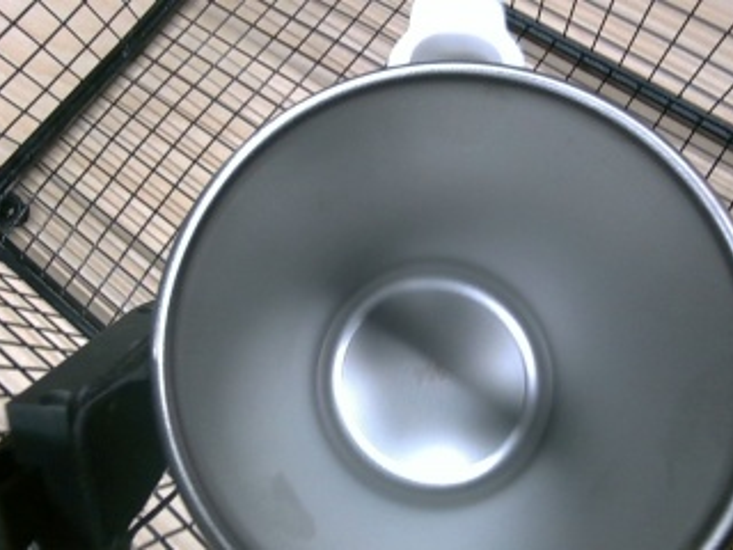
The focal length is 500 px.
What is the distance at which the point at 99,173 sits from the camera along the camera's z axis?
0.725 ft

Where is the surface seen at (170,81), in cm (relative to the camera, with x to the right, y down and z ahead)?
(-8.8, -8.8, 23.0)

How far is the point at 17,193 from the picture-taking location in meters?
0.223

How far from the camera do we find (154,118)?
0.740ft

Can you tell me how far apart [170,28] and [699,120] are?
0.235m

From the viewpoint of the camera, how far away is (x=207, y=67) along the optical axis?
23.0 centimetres

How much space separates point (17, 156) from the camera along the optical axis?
0.224 m

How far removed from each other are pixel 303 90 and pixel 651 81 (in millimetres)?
146

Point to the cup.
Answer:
[367,207]

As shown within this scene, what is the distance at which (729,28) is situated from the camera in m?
0.196

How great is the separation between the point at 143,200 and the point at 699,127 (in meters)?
0.229

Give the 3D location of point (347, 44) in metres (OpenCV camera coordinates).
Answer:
(-0.008, -0.103, 0.222)

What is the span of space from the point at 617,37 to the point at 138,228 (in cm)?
21.7

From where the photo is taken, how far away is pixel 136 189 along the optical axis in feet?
0.714

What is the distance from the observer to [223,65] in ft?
0.750
